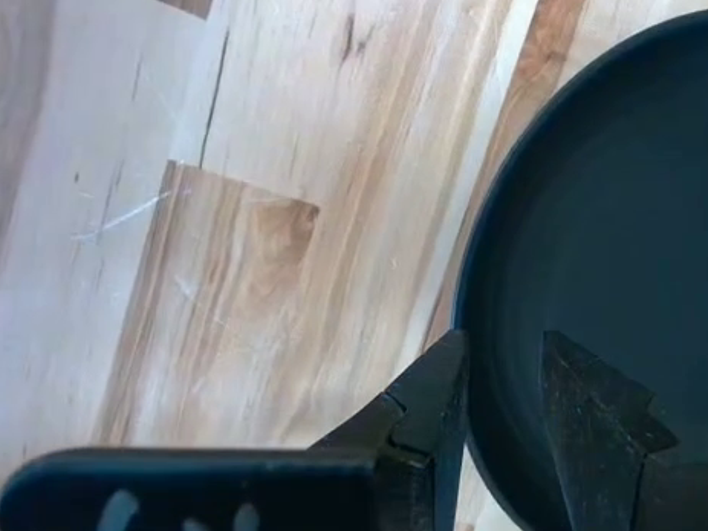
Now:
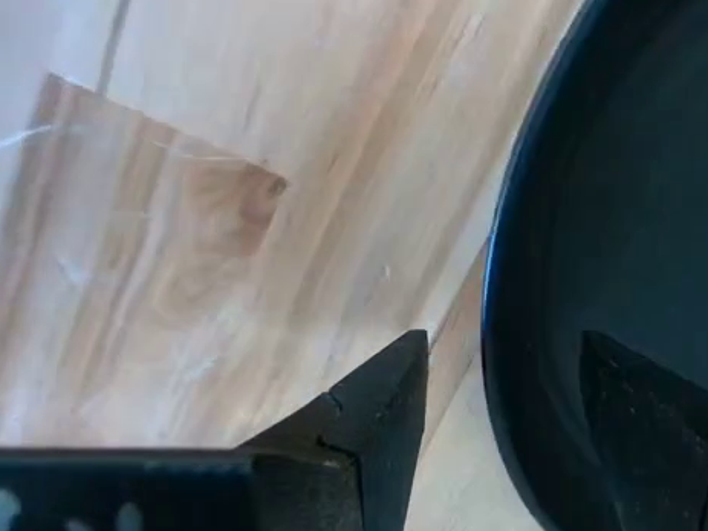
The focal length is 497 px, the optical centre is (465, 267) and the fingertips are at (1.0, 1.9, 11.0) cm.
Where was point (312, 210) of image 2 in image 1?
[338, 225]
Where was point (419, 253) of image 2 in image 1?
[414, 248]
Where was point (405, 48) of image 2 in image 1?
[385, 111]
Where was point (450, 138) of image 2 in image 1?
[422, 166]
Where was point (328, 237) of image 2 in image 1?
[350, 243]
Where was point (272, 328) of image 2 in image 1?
[319, 312]
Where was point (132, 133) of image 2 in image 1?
[219, 190]
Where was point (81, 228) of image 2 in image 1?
[190, 257]
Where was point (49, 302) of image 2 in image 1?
[171, 311]
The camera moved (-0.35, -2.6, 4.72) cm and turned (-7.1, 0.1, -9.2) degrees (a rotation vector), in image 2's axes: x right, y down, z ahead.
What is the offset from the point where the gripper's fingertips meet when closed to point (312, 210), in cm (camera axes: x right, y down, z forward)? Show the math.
In image 1: (338, 225)
Lens distortion: small
Corrected for the turn = (338, 225) rotated by (7.1, -0.1, 9.2) degrees = (348, 142)
Shift in y = 142 - 210 = -68 px
Pixels from centre = 142 - 267 = -125 px
Depth = (focal length * move down - pixels from centre * move ahead) / shift = (497 * (-2.6) - (-125) * 4.72) / (-68) = (-1292.2 - (-590)) / (-68) = -702.2 / (-68) = 10.3 cm
Right of the camera = (x - centre x) * depth / focal length = (312 - 465) * 10.3 / 497 = -3.2 cm
Down from the camera = (y - centre y) * depth / focal length = (210 - 267) * 10.3 / 497 = -1.2 cm
Offset = (right, down, depth) - fingertips = (-3.2, -1.2, 10.3) - (1.0, 1.9, 11.0) = (-4.2, -3.1, -0.7) cm
Between the fingers? no
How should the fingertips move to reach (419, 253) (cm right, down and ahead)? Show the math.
In image 1: (414, 248)
Lens distortion: small
Corrected for the turn = (414, 248) rotated by (7.1, -0.1, 9.2) degrees = (421, 178)
Shift in y = 178 - 253 = -75 px
Pixels from centre = 178 - 267 = -89 px
Depth = (focal length * move down - pixels from centre * move ahead) / shift = (497 * (-2.6) - (-89) * 4.72) / (-75) = (-1292.2 - (-420.08)) / (-75) = -872.12 / (-75) = 11.6 cm
Right of the camera = (x - centre x) * depth / focal length = (419 - 465) * 11.6 / 497 = -1.1 cm
Down from the camera = (y - centre y) * depth / focal length = (253 - 267) * 11.6 / 497 = -0.3 cm
Offset = (right, down, depth) - fingertips = (-1.1, -0.3, 11.6) - (1.0, 1.9, 11.0) = (-2.1, -2.2, 0.6) cm
Between the fingers? no
